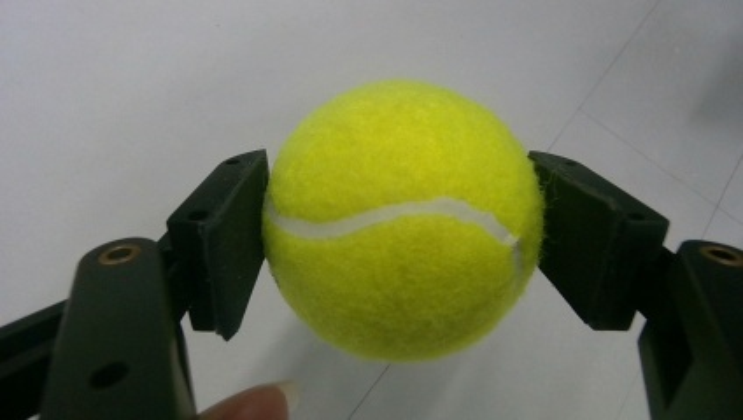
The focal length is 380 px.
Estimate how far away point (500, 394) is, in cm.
16.0
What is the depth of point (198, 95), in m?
0.19
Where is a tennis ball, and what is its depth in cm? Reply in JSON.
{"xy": [403, 207], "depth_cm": 7.9}
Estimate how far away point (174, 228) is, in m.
0.07
